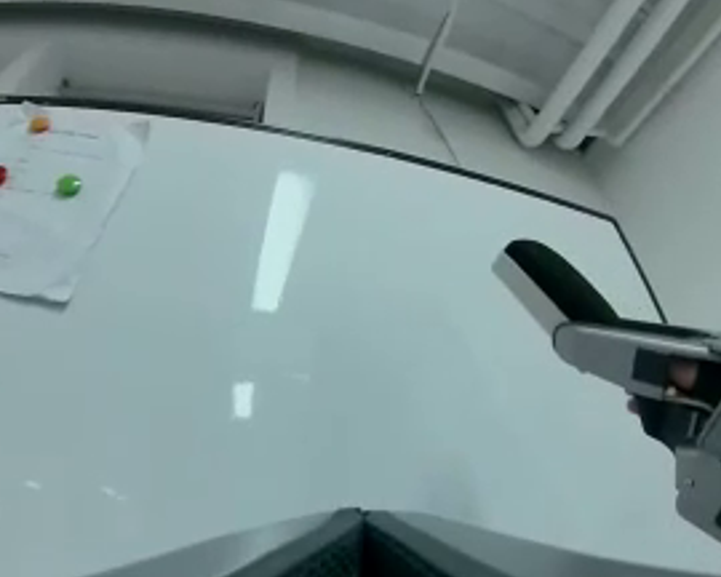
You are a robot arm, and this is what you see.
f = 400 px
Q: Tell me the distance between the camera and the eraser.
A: 0.27 m.
